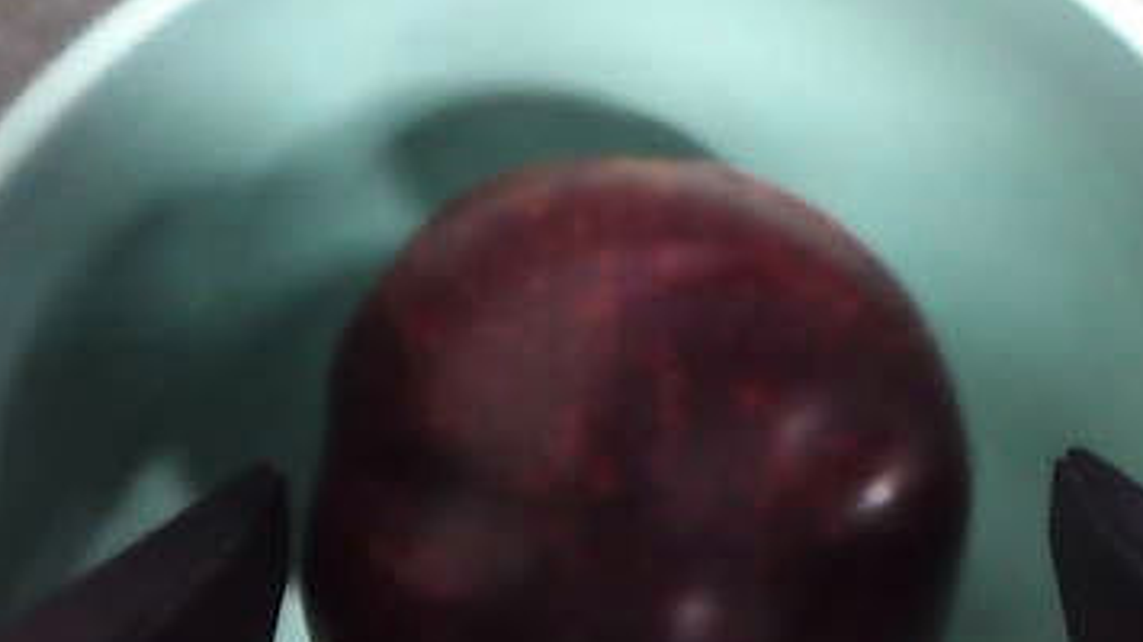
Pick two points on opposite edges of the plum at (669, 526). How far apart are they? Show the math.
Real size: about 5.2 cm
Opposite edges: (316, 475), (958, 569)
Size in pixels = sqrt((958 - 316)^2 + (569 - 475)^2) = 649 px
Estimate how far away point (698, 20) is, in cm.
14.3
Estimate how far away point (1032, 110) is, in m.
0.13
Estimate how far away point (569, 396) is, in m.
0.11
